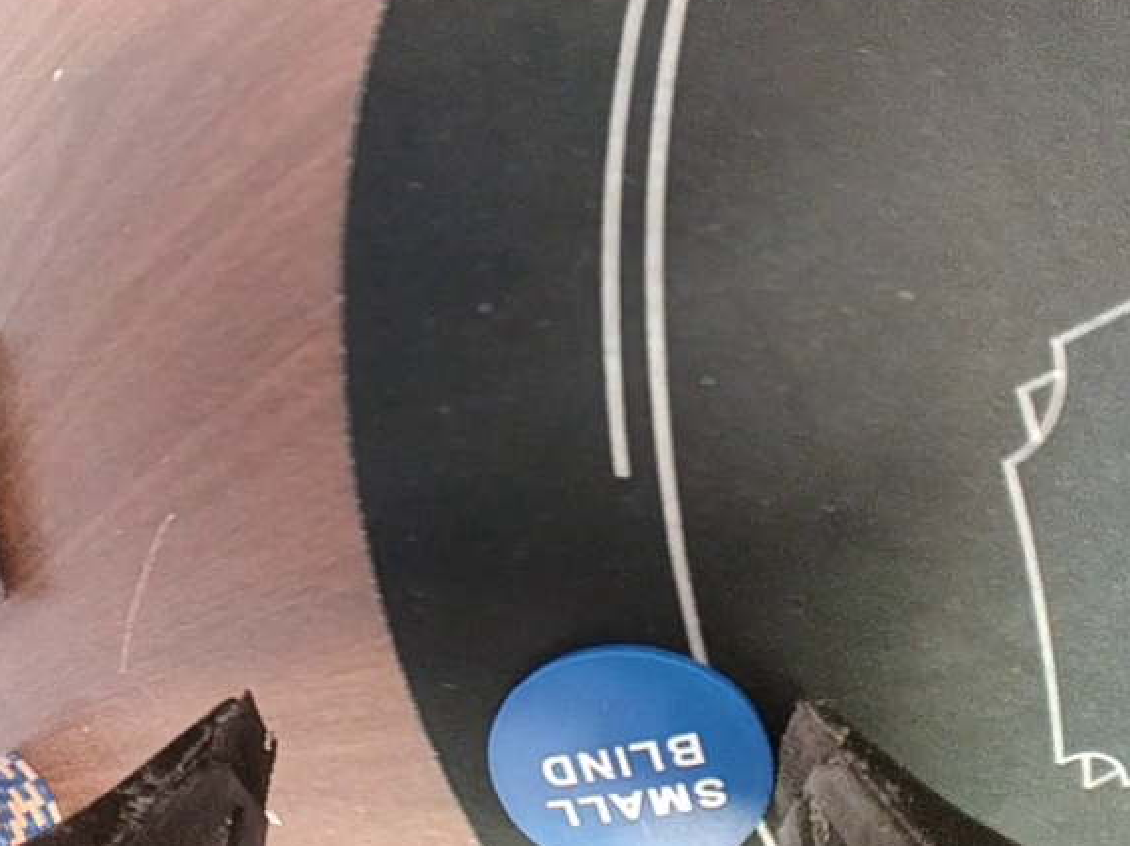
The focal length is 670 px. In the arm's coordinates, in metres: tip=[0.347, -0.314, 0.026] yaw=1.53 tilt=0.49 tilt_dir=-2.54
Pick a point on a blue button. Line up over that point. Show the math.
Blue button: pixel (627, 749)
Spot straight below the gripper: (537, 722)
Error right in the picture ~ 0.015 m
Error up in the picture ~ -0.003 m
Picture right, in the arm's axes = (cos(yaw), sin(yaw)) = (cos(1.53), sin(1.53)) = (0.041, 0.999)
Picture up, in the arm's axes = (-sin(yaw), cos(yaw)) = (-0.999, 0.041)
Move = error right * picture right + error up * picture up = 0.015 * (0.041, 0.999) + (-0.003) * (-0.999, 0.041) = (0.004, 0.015) m
New position = tip + move = (0.347, -0.314) + (0.004, 0.015) = (0.351, -0.299) m
Length of the move = sqrt(0.004**2 + 0.015**2) = 0.016 m
Lined up to begin with (within 0.02 m)? 0.016 < 0.02, so yes
